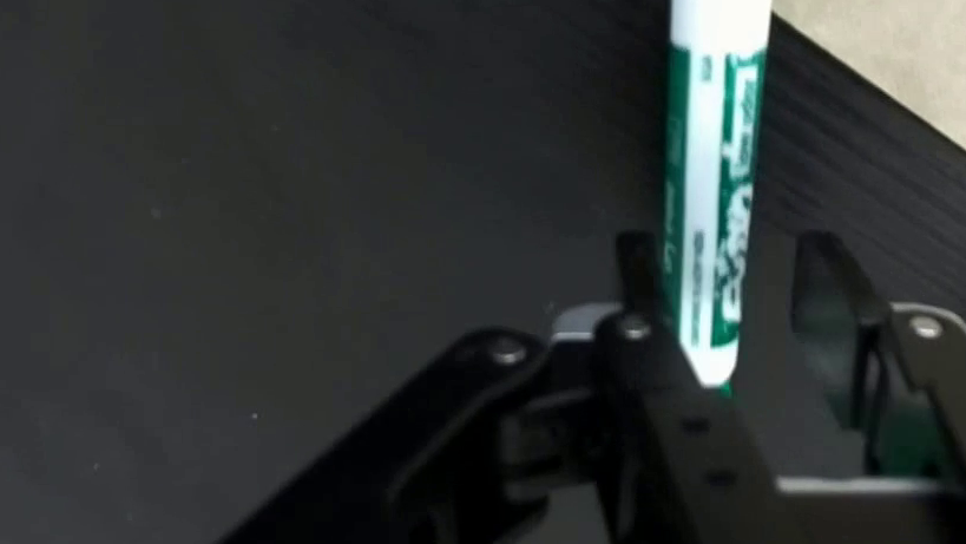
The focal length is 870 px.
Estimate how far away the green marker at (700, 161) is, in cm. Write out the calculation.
Physical span: about 1.7 cm
Edges: (666, 158), (756, 167)
Apparent span = sqrt((756 - 666)^2 + (167 - 158)^2) = 90 px
Distance from the camera = focal length * physical span / apparent span = 870 * 1.7 / 90 = 16.4 cm
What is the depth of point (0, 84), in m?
0.20
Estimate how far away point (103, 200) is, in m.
0.21
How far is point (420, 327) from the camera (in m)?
0.21
